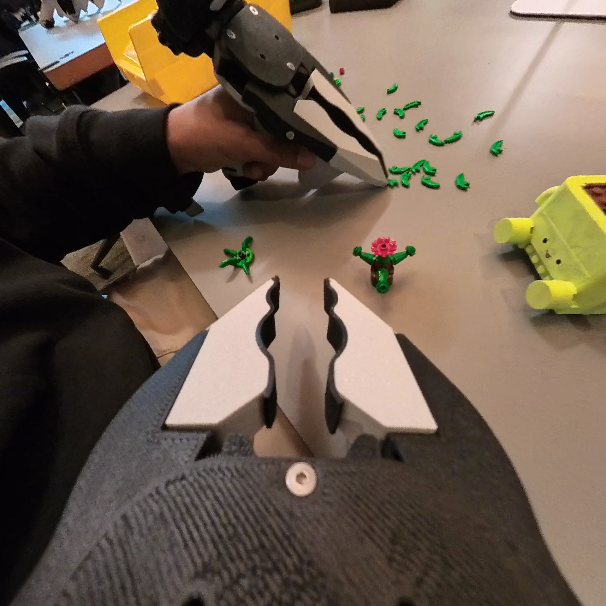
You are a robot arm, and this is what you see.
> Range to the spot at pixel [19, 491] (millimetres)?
123mm
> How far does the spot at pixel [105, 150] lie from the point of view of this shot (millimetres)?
211mm
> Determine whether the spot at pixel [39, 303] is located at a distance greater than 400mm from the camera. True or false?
false
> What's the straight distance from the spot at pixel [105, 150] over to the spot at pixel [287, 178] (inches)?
6.3in
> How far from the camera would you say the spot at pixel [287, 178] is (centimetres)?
27.3cm
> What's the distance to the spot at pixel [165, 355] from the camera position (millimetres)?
221mm
